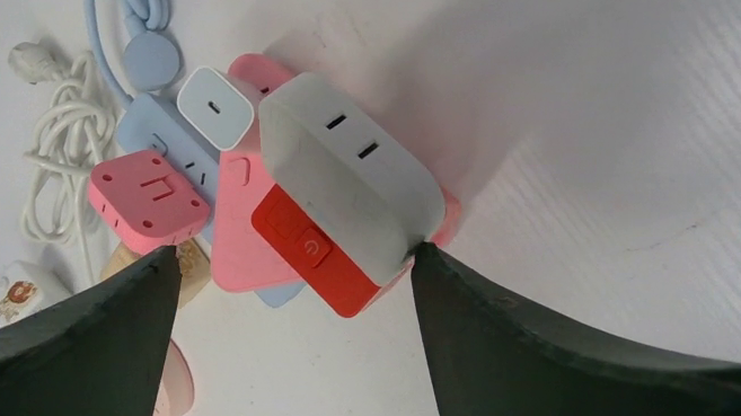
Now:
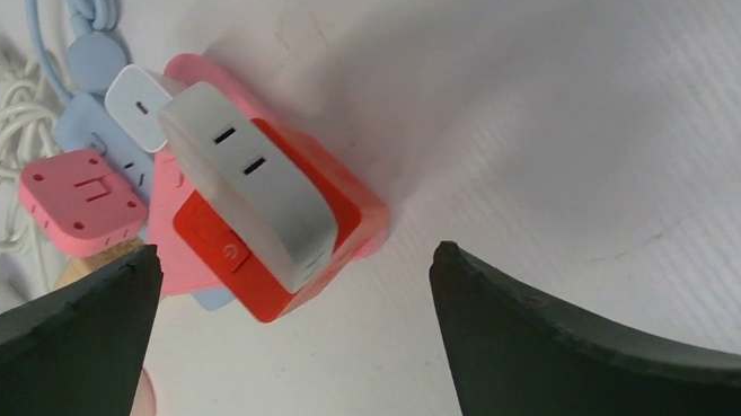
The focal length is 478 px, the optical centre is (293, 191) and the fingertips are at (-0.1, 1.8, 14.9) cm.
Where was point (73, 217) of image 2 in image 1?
[142, 215]
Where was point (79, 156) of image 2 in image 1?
[143, 156]
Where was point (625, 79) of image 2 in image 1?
[661, 72]
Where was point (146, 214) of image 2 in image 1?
[209, 213]
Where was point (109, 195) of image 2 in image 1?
[174, 194]
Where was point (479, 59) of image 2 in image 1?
[529, 53]
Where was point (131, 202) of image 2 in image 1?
[194, 201]
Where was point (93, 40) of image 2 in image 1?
[147, 39]
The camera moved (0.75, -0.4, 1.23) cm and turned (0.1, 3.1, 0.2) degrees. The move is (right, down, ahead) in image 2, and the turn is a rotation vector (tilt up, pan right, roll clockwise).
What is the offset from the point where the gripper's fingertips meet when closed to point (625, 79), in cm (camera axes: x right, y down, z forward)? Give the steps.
Same point in image 1: (661, 72)
Lens distortion: small
Without the rotation = (661, 72) rotated by (-0.1, -3.1, -0.2) degrees = (621, 76)
Disparity in x = 621 - 625 = -4 px, too small to triangulate
Estimated depth ~ 18.8 cm
Right of the camera ~ 13.3 cm
Down from the camera ~ -4.4 cm
From the fingertips = (right, down, depth) - fingertips = (13.3, -4.4, 18.8) - (-0.1, 1.8, 14.9) = (13.4, -6.2, 3.9) cm
Between the fingers? no
